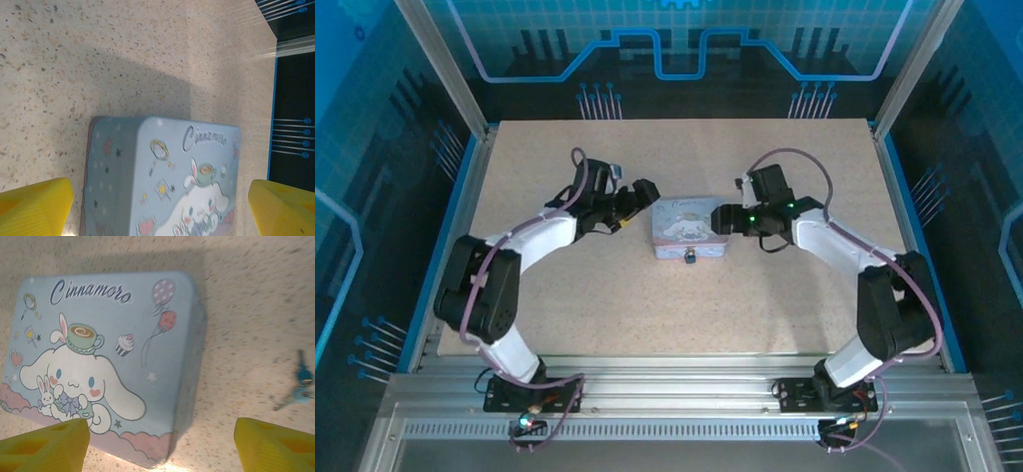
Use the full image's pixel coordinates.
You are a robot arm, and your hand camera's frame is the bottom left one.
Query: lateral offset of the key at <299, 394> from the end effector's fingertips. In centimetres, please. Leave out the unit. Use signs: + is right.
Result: 11.4
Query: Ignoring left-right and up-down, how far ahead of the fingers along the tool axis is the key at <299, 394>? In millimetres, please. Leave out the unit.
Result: 58
